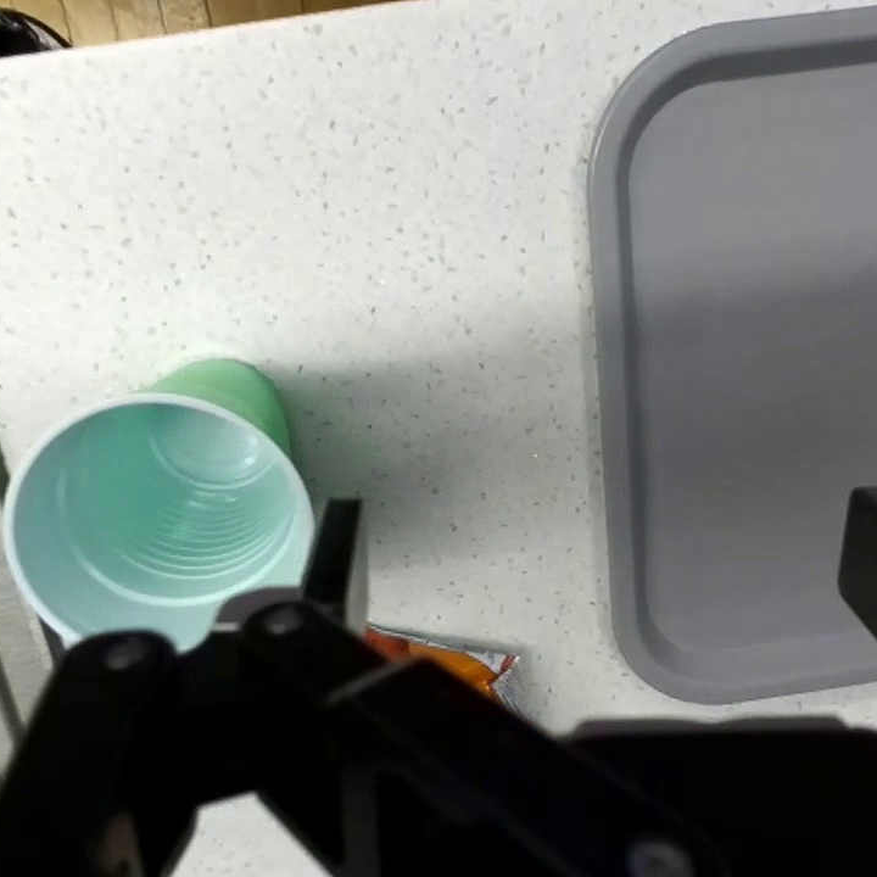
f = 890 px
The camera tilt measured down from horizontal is 71°.
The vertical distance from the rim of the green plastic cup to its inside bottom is 11 centimeters.
